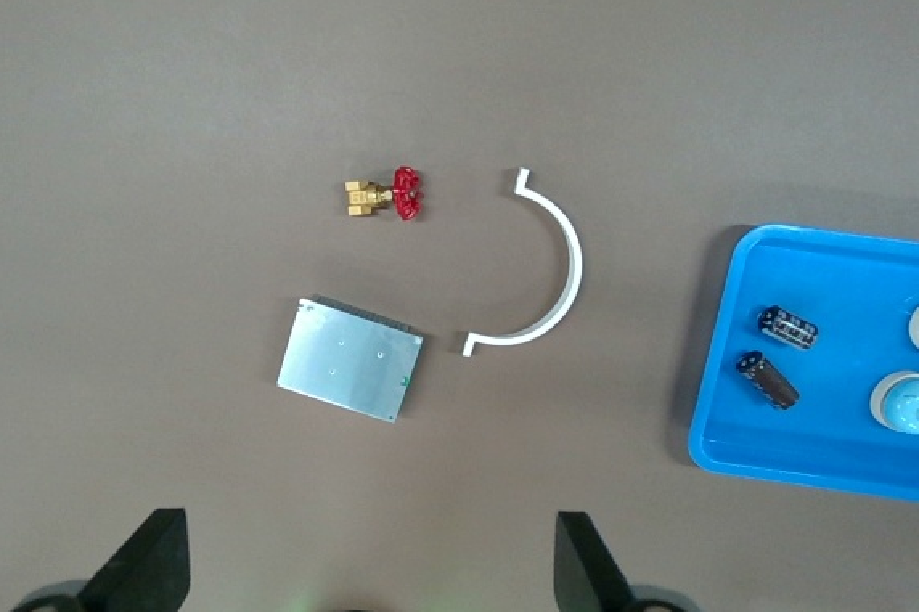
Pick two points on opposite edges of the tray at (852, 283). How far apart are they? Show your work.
Physical span ≈ 26.4 cm
Edge pixels: (801, 484), (836, 231)
Span in the image = √((836 - 801)² + (484 - 231)²) = 255 px
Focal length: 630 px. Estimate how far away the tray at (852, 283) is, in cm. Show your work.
Distance from the camera = focal length · physical span / span in the image = 630 · 26.4 / 255 = 65.2 cm
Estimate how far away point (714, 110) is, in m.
0.606
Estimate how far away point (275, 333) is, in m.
0.678
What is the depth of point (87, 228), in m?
0.666
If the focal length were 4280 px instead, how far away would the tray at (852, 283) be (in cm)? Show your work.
Distance from the camera = focal length · physical span / span in the image = 4280 · 26.4 / 255 = 443.1 cm
